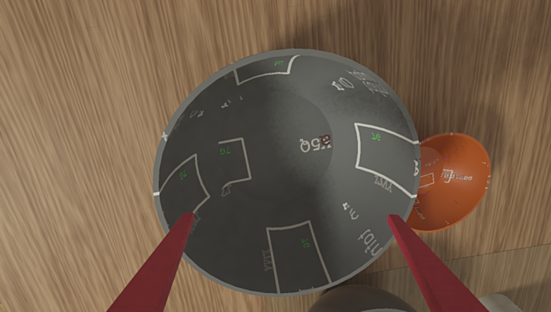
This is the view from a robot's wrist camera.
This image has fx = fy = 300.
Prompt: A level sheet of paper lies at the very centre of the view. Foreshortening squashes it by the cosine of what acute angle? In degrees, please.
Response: 21

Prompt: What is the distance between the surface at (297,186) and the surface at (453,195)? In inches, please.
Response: 5.9

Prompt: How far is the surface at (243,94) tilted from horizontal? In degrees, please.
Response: 48

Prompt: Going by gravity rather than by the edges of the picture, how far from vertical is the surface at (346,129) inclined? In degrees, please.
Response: 38

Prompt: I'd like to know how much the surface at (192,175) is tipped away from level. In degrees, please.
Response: 64

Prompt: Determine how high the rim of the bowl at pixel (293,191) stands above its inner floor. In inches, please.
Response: 3.2

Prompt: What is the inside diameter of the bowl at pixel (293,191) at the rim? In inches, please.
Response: 6.3

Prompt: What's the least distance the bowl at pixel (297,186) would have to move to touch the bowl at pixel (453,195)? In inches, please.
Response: 0.6

